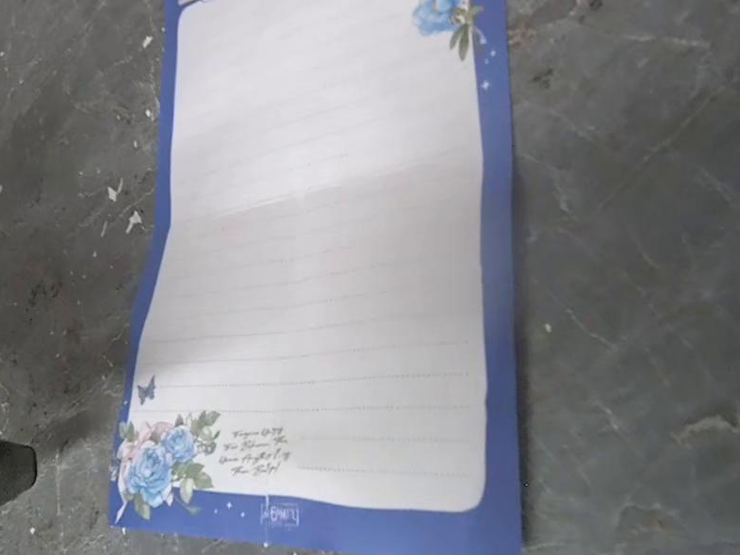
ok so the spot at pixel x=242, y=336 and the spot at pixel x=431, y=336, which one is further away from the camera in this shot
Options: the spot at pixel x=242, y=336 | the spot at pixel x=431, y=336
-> the spot at pixel x=242, y=336
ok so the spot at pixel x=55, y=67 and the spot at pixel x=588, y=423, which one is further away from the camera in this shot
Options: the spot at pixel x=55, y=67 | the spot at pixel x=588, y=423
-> the spot at pixel x=55, y=67
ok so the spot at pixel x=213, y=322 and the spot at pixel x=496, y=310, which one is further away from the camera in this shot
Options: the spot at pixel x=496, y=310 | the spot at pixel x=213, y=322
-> the spot at pixel x=213, y=322
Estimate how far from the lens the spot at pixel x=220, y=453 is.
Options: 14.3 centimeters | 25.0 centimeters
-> 25.0 centimeters
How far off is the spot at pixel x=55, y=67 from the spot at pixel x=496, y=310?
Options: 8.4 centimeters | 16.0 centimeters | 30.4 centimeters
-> 30.4 centimeters
